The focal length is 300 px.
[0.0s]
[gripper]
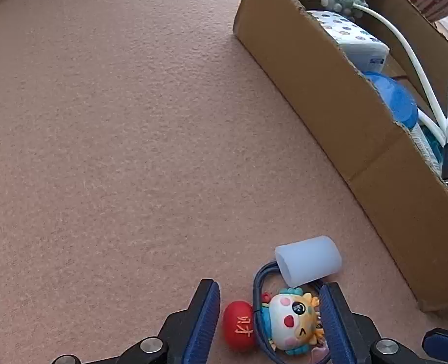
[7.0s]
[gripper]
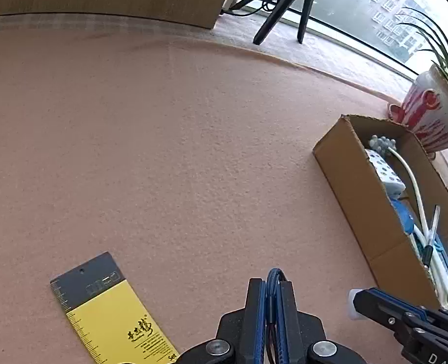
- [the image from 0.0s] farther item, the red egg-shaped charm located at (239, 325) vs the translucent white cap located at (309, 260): the translucent white cap
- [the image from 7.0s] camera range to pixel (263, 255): 247 mm
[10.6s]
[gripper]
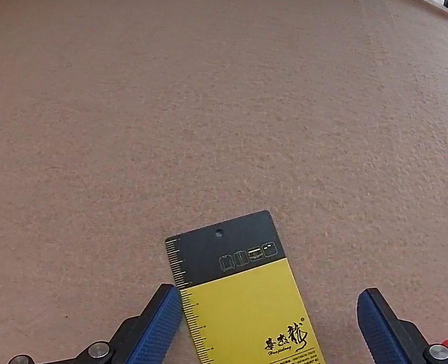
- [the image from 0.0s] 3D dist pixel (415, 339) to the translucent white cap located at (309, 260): 96 mm
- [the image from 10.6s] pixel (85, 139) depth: 153 mm
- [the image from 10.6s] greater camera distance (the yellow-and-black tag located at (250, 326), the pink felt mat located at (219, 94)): the pink felt mat
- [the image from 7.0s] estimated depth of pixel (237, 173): 288 mm
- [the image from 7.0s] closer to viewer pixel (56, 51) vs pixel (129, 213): pixel (129, 213)
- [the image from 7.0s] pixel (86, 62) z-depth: 294 mm
